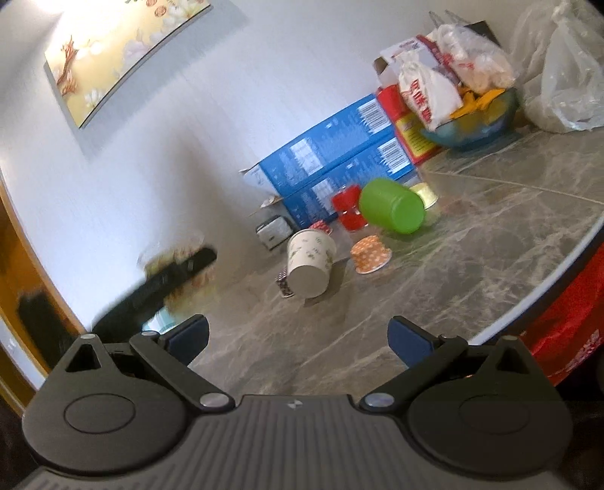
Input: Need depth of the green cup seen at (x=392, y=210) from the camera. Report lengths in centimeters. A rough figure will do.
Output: 32 cm
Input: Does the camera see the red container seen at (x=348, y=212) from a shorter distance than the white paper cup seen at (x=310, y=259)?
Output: nope
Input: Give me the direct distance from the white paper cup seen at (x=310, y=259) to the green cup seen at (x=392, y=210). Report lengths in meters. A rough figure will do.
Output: 0.12 m
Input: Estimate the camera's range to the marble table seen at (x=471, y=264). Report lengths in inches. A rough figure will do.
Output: 8 in
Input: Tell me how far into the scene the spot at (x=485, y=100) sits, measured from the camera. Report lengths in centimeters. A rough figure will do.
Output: 35 cm
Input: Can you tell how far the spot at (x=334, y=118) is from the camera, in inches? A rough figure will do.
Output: 22 in
